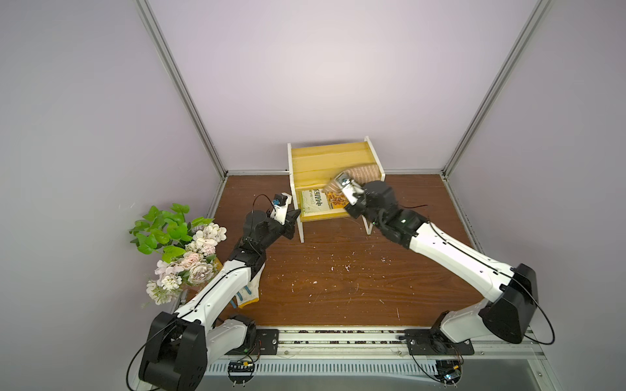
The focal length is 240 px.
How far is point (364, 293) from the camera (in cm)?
85.1
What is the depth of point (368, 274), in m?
0.892
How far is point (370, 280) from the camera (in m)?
0.882
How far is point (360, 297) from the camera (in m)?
0.840
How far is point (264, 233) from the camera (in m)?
0.641
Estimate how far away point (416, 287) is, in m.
0.861
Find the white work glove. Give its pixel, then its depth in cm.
(250, 294), 84.0 cm
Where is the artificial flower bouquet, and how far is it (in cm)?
(188, 242), 66.2 cm
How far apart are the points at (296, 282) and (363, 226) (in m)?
0.363
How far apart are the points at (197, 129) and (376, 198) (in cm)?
87.0
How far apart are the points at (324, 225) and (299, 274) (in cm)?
23.2
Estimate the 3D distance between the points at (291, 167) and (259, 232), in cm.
23.6
